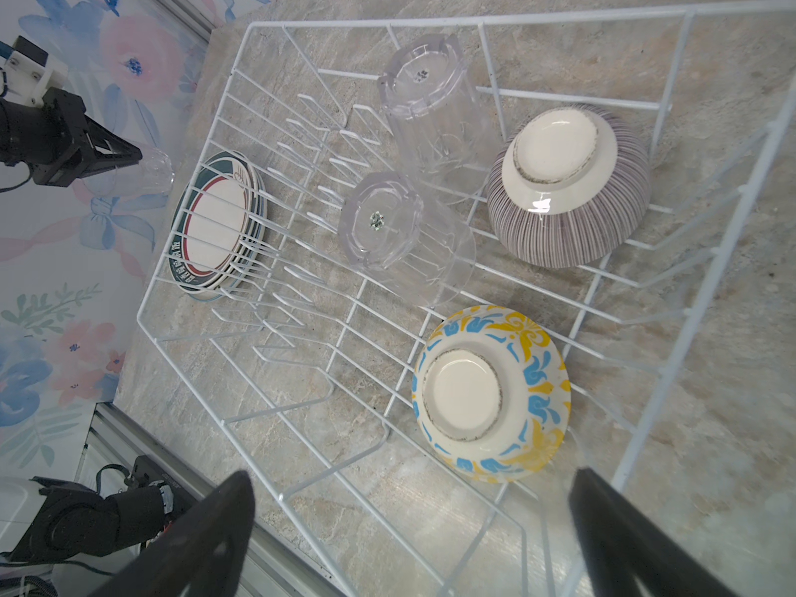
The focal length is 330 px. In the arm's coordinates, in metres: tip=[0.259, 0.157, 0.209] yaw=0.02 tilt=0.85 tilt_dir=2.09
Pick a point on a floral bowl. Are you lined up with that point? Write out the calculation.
Floral bowl: at (489, 384)
Where the gripper would land if lowered straight down: (509, 437)
Gap right in the image ≈ -0.007 m
Gap up in the image ≈ 0.028 m
Image right, in the arm's axes = (cos(yaw), sin(yaw)) = (cos(0.02), sin(0.02)) = (1.000, 0.020)
Image up, in the arm's axes = (-sin(yaw), cos(yaw)) = (-0.020, 1.000)
Move = gap right · image right + gap up · image up = -0.007 · (1.000, 0.020) + 0.028 · (-0.020, 1.000) = (-0.008, 0.028) m
Target = tip + move = (0.259, 0.157) + (-0.008, 0.028) = (0.251, 0.185) m
Length of the move = √((-0.008)² + 0.028²) = 0.029 m
Lined up (within 0.02 m)? 0.029 ≥ 0.02, so no
